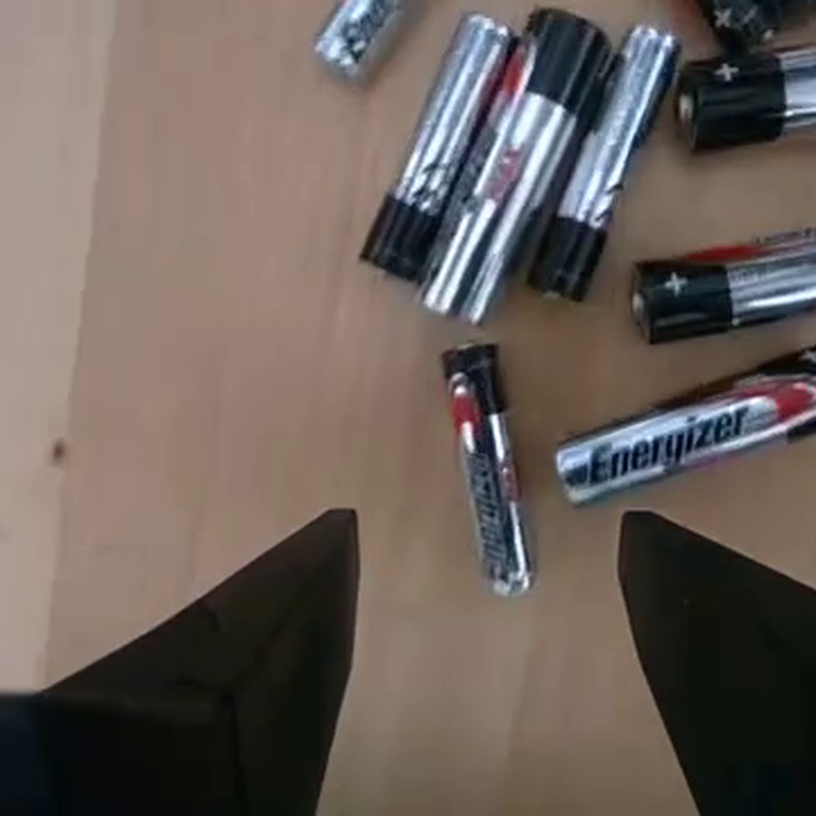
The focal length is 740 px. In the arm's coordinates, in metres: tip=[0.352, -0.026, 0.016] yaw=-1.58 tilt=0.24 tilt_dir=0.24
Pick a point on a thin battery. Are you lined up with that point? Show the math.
Thin battery: pixel (483, 463)
Going straight down, the gripper lands at: (502, 515)
Offset right in the picture ≈ -0.003 m
Offset up in the picture ≈ 0.009 m
Picture right, in the arm's axes = (cos(yaw), sin(yaw)) = (cos(-1.58), sin(-1.58)) = (-0.009, -1.000)
Picture up, in the arm's axes = (-sin(yaw), cos(yaw)) = (1.000, -0.009)
Move = offset right × picture right + offset up × picture up = -0.003 × (-0.009, -1.000) + 0.009 × (1.000, -0.009) = (0.009, 0.003) m
Goal = tip + move = (0.352, -0.026) + (0.009, 0.003) = (0.361, -0.023) m
Length of the move = √(0.009² + 0.003²) = 0.009 m
Lined up (within 0.02 m)? 0.009 < 0.02, so yes
